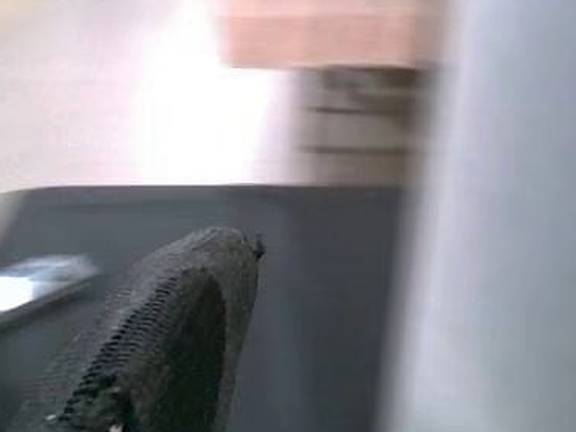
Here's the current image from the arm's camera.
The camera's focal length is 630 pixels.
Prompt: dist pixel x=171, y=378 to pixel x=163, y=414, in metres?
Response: I get 0.004 metres.

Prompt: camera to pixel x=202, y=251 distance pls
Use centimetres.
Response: The camera is 8.8 centimetres from pixel x=202, y=251.

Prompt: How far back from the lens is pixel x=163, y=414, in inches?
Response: Depth: 2.8 inches.

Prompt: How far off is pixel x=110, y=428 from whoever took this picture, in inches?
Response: I'd estimate 2.6 inches.

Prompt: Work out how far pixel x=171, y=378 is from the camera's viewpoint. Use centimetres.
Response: The camera is 7.3 centimetres from pixel x=171, y=378.

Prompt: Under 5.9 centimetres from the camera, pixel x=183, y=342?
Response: Nope

